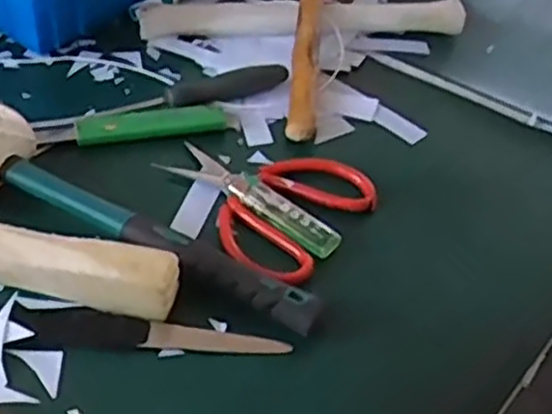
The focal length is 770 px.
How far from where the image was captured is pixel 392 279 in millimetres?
500

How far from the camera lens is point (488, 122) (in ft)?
2.075

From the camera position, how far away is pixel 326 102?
643 mm

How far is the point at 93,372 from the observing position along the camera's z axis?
431 mm

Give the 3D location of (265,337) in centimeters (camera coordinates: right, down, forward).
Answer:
(-0.6, 7.9, 46.1)

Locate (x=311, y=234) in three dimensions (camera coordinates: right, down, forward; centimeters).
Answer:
(2.3, 1.9, 51.8)

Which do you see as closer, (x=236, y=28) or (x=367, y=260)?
(x=367, y=260)

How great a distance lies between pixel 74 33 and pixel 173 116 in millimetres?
153

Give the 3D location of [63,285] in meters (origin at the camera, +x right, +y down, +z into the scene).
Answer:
(-0.128, 0.047, 0.449)

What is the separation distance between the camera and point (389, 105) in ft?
2.155

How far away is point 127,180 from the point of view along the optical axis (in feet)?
1.843

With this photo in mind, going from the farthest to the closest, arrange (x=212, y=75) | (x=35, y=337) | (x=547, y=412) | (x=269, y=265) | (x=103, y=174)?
1. (x=547, y=412)
2. (x=212, y=75)
3. (x=103, y=174)
4. (x=269, y=265)
5. (x=35, y=337)

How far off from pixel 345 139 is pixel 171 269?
0.210m

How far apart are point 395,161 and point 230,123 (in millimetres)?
130

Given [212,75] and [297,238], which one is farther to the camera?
[212,75]

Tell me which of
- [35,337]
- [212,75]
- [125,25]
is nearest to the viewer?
[35,337]

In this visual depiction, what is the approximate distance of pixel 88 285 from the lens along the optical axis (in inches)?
17.48

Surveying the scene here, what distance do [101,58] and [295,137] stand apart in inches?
7.74

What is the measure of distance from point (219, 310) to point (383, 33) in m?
0.348

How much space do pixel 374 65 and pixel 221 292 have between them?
301mm

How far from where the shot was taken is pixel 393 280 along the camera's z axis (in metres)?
0.499

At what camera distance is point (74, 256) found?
1.461ft

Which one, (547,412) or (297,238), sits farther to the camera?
(547,412)
